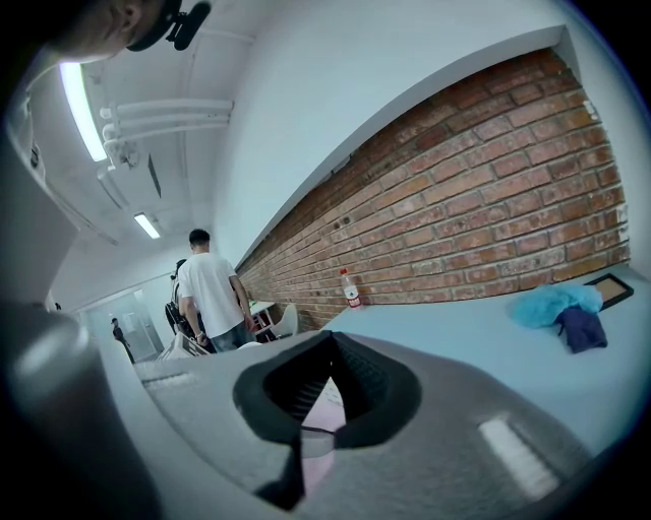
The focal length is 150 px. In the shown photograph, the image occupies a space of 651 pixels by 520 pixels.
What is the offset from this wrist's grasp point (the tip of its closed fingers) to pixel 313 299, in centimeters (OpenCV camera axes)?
(-10.4, 27.4, 101.2)

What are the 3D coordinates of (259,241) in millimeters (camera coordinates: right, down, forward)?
(-648, -136, 1372)

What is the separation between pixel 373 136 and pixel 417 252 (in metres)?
0.47

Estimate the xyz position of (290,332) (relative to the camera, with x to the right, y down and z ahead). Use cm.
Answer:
(-33.8, 68.3, 125.2)

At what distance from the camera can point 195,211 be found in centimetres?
285.5

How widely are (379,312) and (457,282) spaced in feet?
1.13

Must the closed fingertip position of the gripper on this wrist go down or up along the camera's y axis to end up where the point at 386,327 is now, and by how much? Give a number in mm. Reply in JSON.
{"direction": "down", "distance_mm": 219}

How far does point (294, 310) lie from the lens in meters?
1.18

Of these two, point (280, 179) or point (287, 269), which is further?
point (287, 269)

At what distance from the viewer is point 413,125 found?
1.263 feet

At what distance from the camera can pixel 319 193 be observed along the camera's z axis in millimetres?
774

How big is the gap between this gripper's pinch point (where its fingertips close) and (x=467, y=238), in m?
0.54

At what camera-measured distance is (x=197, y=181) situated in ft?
6.78

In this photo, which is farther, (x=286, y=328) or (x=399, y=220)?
(x=286, y=328)

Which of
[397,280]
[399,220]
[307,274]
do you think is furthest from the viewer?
[307,274]

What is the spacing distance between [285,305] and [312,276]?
2.409 feet

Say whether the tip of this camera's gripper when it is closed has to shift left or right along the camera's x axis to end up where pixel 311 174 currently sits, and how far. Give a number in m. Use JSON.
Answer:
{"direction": "left", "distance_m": 0.064}

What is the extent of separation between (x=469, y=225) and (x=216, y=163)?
112.94 inches

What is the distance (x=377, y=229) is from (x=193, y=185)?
3.23 m

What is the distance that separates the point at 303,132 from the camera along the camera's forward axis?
54.7 cm

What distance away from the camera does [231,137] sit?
1159 millimetres

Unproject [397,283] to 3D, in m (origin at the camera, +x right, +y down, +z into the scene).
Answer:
(0.292, 0.121, 0.616)

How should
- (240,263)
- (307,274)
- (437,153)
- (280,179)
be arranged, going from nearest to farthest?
(437,153)
(280,179)
(307,274)
(240,263)

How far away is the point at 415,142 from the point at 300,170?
0.47m

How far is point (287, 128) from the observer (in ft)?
1.99

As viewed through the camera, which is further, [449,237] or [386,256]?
[386,256]

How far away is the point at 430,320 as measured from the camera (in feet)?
1.46
